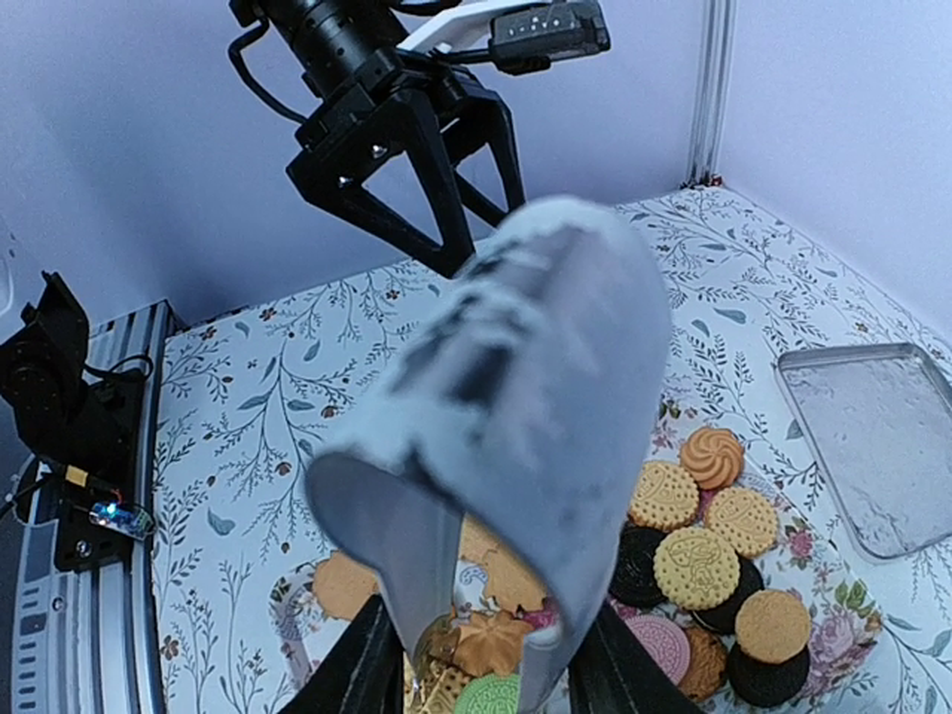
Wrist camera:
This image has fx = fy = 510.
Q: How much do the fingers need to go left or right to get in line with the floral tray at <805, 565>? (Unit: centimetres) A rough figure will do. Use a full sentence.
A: The arm's lateral step to align the jaws with the floral tray at <805, 565> is 19 centimetres right.
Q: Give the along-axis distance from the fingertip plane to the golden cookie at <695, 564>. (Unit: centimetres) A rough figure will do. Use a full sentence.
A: Ignoring sideways offset, the golden cookie at <695, 564> is ahead of the fingertips along the approach axis by 10 centimetres.
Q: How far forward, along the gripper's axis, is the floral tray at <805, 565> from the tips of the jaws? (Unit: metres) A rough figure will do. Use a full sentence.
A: Only counting the approach direction, the floral tray at <805, 565> is forward of the fingertip plane by 0.10 metres.
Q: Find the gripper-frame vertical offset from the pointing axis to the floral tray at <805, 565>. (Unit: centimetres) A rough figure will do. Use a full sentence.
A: The gripper's vertical error to the floral tray at <805, 565>, expressed in its own frame, is 13 centimetres down.
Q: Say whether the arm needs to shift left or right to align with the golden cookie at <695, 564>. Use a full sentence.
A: Compared with the jaws, the golden cookie at <695, 564> is off to the right.
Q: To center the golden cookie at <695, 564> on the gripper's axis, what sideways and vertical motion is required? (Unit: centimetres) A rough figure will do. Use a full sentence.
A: The alignment correction needed for the golden cookie at <695, 564> in the gripper's frame is 11 centimetres right and 11 centimetres down.
